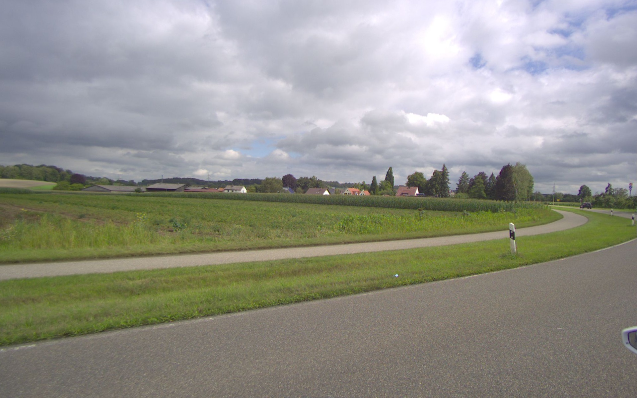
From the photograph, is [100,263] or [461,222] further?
[461,222]

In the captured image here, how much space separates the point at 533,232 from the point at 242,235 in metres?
14.9

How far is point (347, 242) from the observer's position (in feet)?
41.8

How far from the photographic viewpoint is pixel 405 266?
784 centimetres

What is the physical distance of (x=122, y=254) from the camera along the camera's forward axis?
30.7 feet

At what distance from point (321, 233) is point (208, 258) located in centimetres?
642

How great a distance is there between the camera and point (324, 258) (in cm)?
909

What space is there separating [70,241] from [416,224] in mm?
15622

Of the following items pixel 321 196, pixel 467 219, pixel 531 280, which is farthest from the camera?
pixel 321 196

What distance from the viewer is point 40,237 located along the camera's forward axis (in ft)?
32.0

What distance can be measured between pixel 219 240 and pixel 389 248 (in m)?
5.89

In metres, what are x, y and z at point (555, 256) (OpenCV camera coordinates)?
(7.06, 1.60, 9.81)

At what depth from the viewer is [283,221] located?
80.9ft

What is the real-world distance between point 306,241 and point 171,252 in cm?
473

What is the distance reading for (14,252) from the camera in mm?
8579

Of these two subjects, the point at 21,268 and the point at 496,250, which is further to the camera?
the point at 496,250

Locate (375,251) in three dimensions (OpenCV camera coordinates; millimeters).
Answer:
(1685, 1506, 10134)

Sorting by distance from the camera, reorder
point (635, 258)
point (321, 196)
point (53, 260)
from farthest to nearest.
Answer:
1. point (321, 196)
2. point (635, 258)
3. point (53, 260)

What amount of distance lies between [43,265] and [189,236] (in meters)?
4.69

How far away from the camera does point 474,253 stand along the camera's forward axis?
1008cm

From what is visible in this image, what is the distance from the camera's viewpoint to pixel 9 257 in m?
8.28

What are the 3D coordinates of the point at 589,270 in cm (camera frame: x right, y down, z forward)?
(642, 159, 782)

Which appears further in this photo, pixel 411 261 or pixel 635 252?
pixel 635 252
